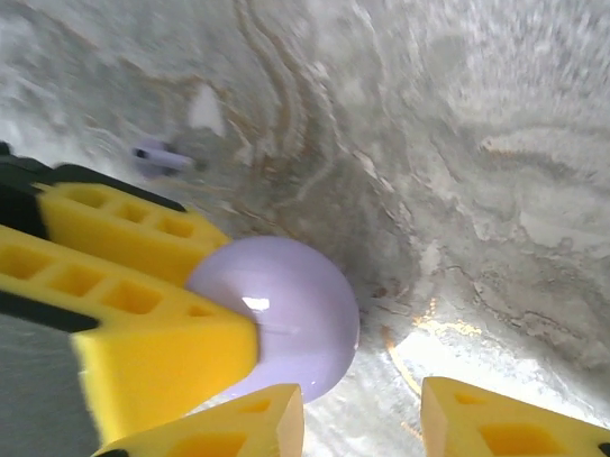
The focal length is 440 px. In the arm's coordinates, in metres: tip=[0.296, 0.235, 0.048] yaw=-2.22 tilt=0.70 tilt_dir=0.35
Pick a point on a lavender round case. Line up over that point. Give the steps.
Lavender round case: at (290, 312)
Going straight down, the gripper lands at: (434, 350)
Gap right in the image ≈ -0.024 m
Gap up in the image ≈ 0.015 m
Image right, in the arm's axes = (cos(yaw), sin(yaw)) = (cos(-2.22), sin(-2.22)) = (-0.605, -0.797)
Image up, in the arm's axes = (-sin(yaw), cos(yaw)) = (0.797, -0.605)
Move = gap right × image right + gap up × image up = -0.024 × (-0.605, -0.797) + 0.015 × (0.797, -0.605) = (0.026, 0.010) m
Target = tip + move = (0.296, 0.235) + (0.026, 0.010) = (0.322, 0.245) m
Length of the move = √(0.026² + 0.010²) = 0.028 m
Lined up already (within 0.02 m)? 0.028 ≥ 0.02, so no
